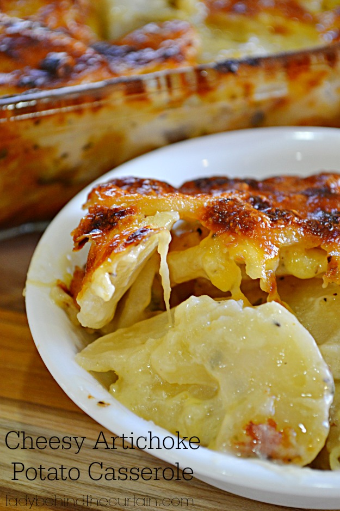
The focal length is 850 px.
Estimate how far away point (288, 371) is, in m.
0.217
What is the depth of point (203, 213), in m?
0.248
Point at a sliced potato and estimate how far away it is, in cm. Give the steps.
Location: (223, 376)
Edge pixels: (88, 346), (329, 405)
Apparent size = √((329 − 88)² + (405 − 346)²) = 248 px
Real size ≈ 6.5 cm
Depth = focal length × real size ÷ apparent size = 850 × 6.5 ÷ 248 = 22.3 cm
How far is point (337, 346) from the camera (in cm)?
23.0
